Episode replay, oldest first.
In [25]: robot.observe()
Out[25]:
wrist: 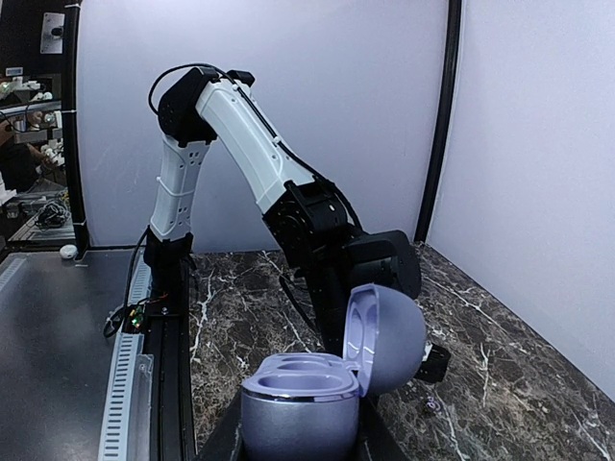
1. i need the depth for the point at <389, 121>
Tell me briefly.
The camera is 87.8 centimeters from the point at <389, 121>.
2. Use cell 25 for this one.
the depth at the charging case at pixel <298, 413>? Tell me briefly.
About 5.9 centimeters from the camera.
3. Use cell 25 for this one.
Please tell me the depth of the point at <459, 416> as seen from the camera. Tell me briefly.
Estimated at 39.9 centimeters.
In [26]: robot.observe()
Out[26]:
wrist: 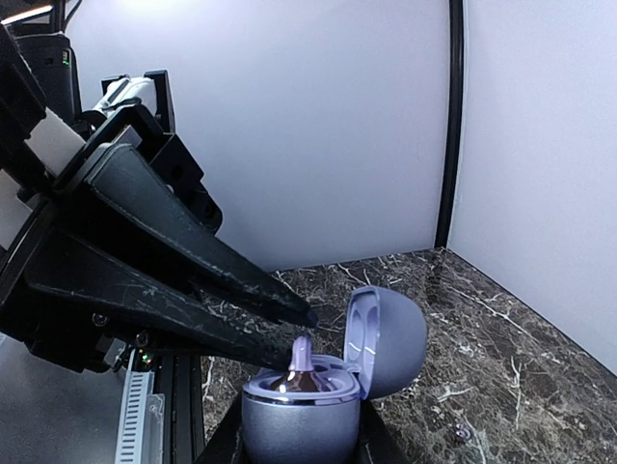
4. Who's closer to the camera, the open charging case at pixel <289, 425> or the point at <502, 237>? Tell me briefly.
The open charging case at pixel <289, 425> is closer to the camera.
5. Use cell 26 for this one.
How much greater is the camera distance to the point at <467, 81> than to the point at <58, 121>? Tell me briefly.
Roughly 69.2 centimeters.
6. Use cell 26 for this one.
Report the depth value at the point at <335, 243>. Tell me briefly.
The depth is 89.9 centimeters.
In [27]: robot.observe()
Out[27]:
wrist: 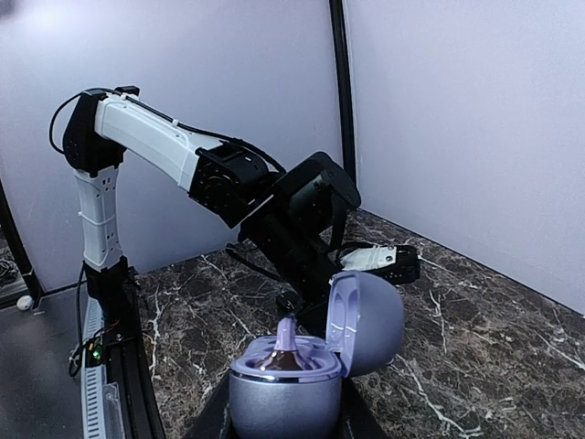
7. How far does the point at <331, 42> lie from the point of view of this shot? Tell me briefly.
I'd estimate 87.0 centimeters.
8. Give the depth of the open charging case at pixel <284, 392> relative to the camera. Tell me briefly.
Estimated at 6.2 centimeters.
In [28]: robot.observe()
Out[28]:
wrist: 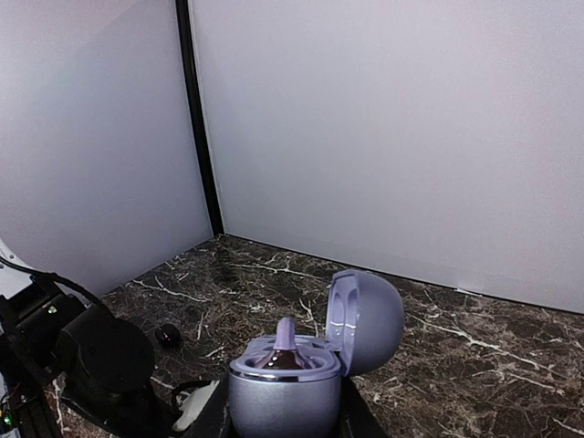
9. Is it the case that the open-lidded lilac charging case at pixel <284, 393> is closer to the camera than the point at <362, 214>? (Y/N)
Y.
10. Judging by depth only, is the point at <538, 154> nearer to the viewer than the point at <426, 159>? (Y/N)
Y.
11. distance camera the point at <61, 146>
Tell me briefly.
That's 65.0 centimeters.
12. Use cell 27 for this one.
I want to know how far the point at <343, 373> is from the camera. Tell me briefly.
Somewhere near 7.5 centimeters.
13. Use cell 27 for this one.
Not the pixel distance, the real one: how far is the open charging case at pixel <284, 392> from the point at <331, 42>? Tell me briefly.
Close to 101.4 centimeters.
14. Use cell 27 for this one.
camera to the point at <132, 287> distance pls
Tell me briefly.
Depth: 66.9 centimeters.
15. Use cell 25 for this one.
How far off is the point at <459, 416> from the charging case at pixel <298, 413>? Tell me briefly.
Roughly 48.2 centimeters.
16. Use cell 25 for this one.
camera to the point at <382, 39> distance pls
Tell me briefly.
Its depth is about 77.0 centimeters.
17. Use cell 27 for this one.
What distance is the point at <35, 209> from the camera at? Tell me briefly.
61.4 centimeters from the camera.
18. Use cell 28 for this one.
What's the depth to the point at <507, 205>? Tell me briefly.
Around 50.3 centimeters.
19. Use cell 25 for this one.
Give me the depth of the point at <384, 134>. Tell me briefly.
The point at <384, 134> sits about 88.9 centimeters away.
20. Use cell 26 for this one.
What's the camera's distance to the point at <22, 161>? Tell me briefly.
It's 7.6 centimeters away.
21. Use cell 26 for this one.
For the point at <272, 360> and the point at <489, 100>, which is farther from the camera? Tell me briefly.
The point at <489, 100>, by depth.
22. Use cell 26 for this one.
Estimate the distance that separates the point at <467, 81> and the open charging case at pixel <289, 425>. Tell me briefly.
About 98.6 centimeters apart.
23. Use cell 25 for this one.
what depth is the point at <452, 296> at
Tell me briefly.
Estimated at 71.6 centimeters.
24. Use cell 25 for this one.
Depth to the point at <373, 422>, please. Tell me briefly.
Approximately 7.0 centimeters.
